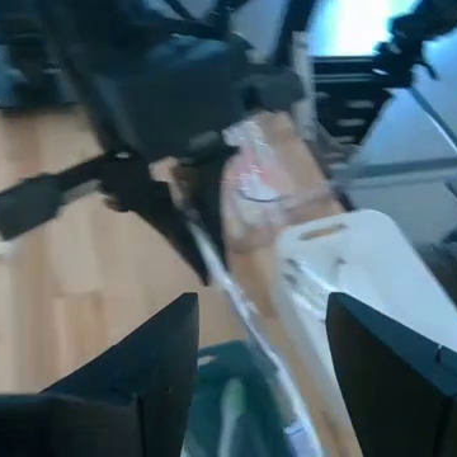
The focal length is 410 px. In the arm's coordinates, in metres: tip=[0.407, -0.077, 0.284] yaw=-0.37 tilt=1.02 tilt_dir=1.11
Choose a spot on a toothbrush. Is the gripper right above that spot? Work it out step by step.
Toothbrush: at (234, 401)
Spot straight below the gripper: below the image
Gap right in the image ≈ 0.026 m
Gap up in the image ≈ 0.051 m
Image right, in the arm's axes = (cos(yaw), sin(yaw)) = (cos(-0.37), sin(-0.37)) = (0.932, -0.362)
Image up, in the arm's axes = (-sin(yaw), cos(yaw)) = (0.362, 0.932)
Move = gap right × image right + gap up × image up = 0.026 × (0.932, -0.362) + 0.051 × (0.362, 0.932) = (0.043, 0.038) m
Goal = tip + move = (0.407, -0.077) + (0.043, 0.038) = (0.450, -0.039) m
Length of the move = √(0.043² + 0.038²) = 0.057 m
Lined up (within 0.02 m)? 0.057 ≥ 0.02, so no
